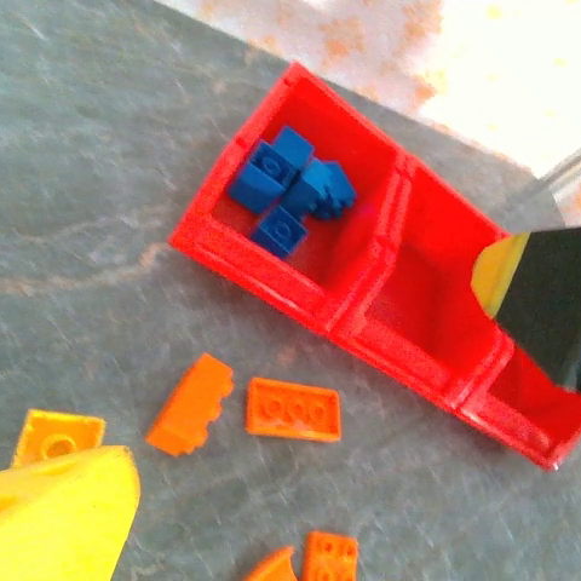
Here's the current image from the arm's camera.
Query: Can you estimate how long the orange block at [193, 406] is? A rough figure will do.
Result: 5 centimetres
Query: depth of the orange brick at [331, 553]
A rough figure will do.
Result: 28 centimetres
Query: How much distance separates the camera from the orange block at [193, 406]? A rough figure will do.
Result: 25 centimetres
